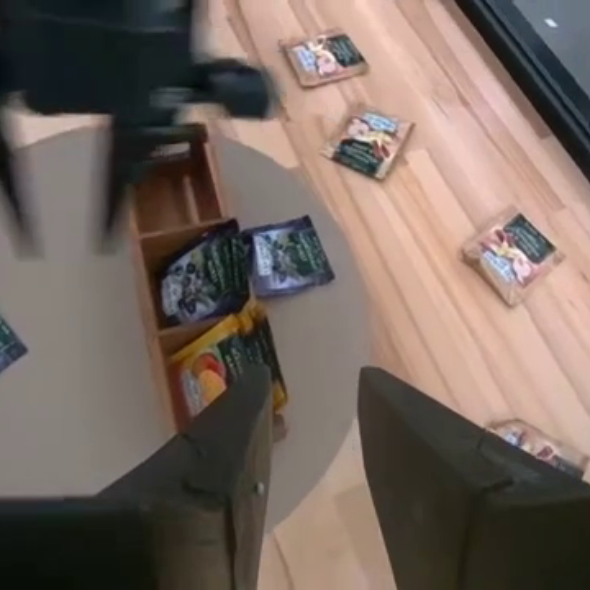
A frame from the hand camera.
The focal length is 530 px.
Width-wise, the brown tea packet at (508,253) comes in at 61 millimeters.
